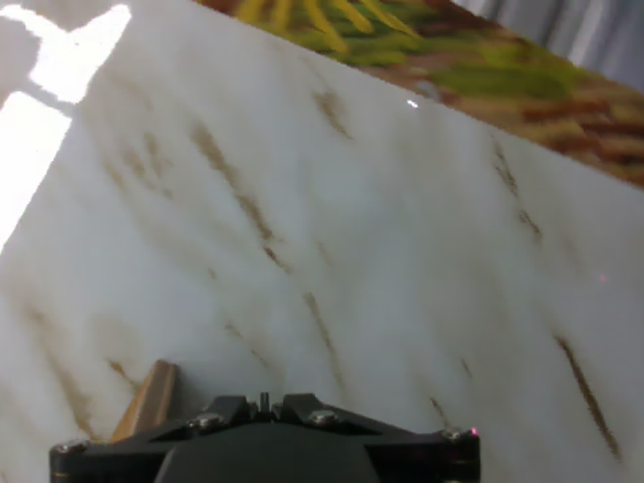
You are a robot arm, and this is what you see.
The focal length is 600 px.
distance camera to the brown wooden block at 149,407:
36.1 centimeters
